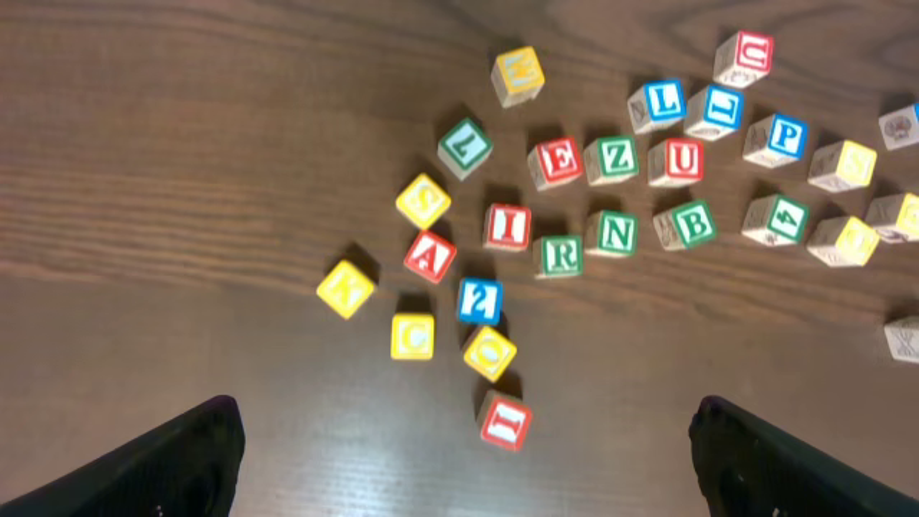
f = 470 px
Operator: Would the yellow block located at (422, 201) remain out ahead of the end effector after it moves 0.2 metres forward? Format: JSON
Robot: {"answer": true}
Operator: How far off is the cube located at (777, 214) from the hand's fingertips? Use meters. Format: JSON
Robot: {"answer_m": 0.371}
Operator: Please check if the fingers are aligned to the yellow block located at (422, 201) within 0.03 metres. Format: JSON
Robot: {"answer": false}
